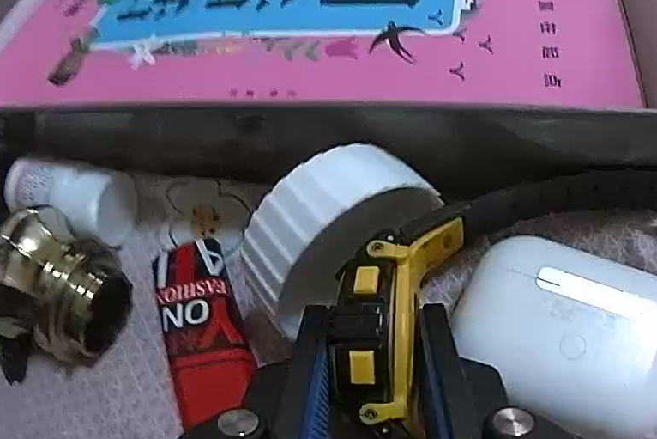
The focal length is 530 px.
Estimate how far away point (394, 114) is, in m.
0.120
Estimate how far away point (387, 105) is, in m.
0.118
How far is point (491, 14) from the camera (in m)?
0.174
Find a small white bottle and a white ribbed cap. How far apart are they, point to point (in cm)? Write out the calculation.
Small white bottle: pixel (99, 202), depth ≈ 14.6 cm
White ribbed cap: pixel (346, 194), depth ≈ 11.1 cm
Gap in the image plane ≈ 7.9 cm
Depth gap = 14.6 − 11.1 = 3.5 cm
Total distance = √(gap in the image plane² + depth gap²) = √(7.9² + 3.5²) = 8.6 cm
